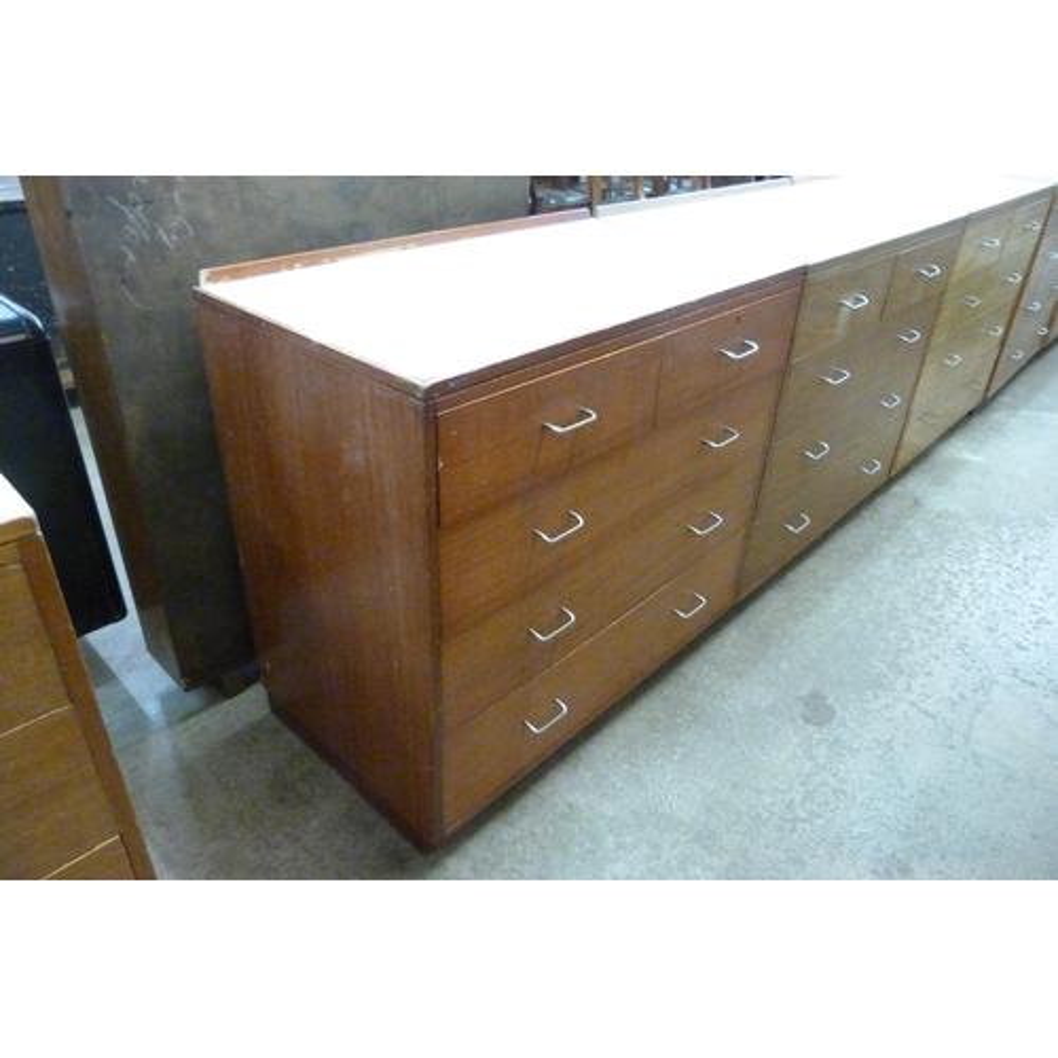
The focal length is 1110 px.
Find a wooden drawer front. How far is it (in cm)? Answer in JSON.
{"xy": [593, 506], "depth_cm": 181.4}
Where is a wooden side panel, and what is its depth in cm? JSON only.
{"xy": [337, 557], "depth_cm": 175.7}
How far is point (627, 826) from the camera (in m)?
2.02
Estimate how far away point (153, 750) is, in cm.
214.9
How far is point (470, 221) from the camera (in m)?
2.20
